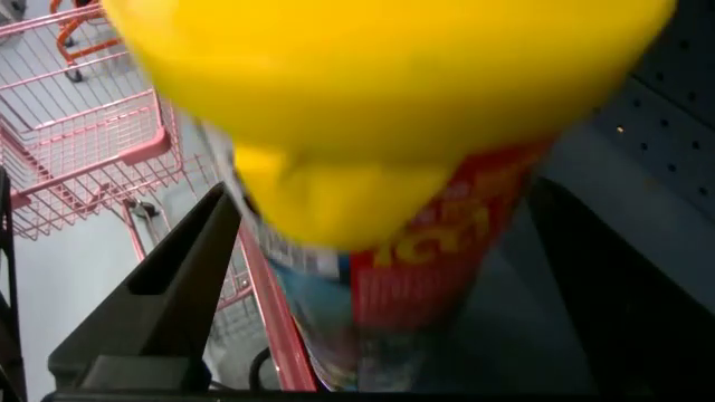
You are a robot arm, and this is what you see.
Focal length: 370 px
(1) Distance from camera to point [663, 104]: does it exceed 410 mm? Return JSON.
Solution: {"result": false}
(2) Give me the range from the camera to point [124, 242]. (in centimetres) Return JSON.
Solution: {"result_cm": 136.4}
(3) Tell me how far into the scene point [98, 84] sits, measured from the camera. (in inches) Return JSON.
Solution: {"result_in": 77.5}
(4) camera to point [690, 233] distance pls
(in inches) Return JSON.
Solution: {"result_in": 10.7}
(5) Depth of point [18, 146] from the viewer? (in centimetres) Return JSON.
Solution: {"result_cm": 74.1}
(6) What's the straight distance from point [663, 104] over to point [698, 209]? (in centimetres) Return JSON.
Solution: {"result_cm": 8.3}
